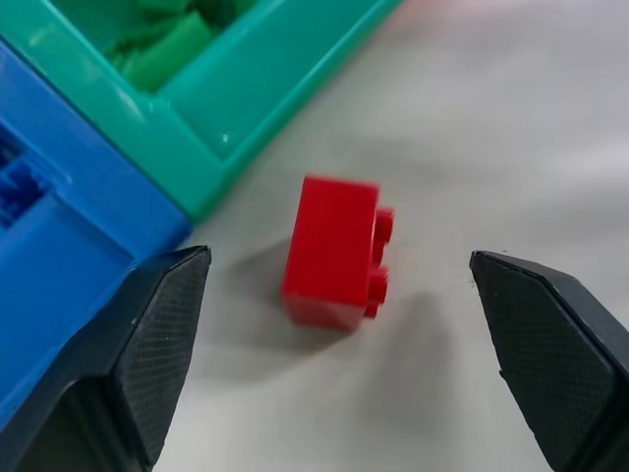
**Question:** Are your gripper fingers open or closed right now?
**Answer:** My gripper fingers are open.

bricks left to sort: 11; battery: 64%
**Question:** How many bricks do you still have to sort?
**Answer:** I still have 11 bricks to sort.

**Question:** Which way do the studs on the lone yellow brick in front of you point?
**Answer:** That brick is red, not yellow; its studs point right.

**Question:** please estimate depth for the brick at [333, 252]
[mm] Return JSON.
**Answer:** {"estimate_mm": 93}

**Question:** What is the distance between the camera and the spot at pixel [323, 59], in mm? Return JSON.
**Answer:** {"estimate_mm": 114}

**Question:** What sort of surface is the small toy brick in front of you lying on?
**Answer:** A smooth, whitish surface

